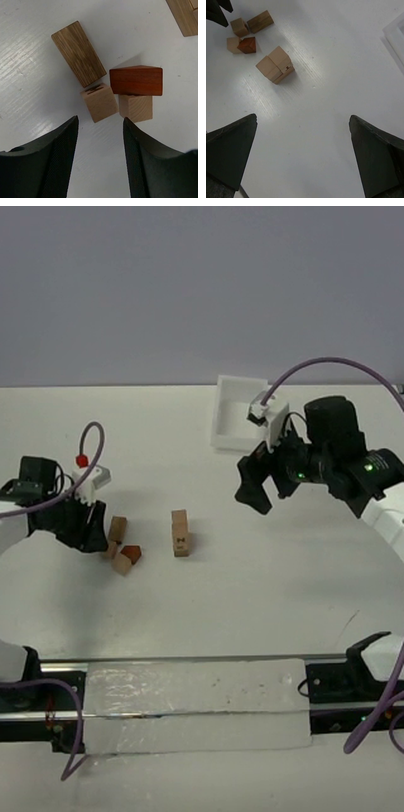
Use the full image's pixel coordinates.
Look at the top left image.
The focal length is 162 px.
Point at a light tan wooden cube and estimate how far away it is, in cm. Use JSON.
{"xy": [98, 102], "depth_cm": 16.4}
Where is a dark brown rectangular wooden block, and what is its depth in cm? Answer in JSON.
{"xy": [78, 53], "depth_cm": 16.0}
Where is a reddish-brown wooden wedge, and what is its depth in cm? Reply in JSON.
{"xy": [136, 80], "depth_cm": 17.6}
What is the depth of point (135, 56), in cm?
19.3
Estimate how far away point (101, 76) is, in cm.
17.2
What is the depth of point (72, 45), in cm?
15.6
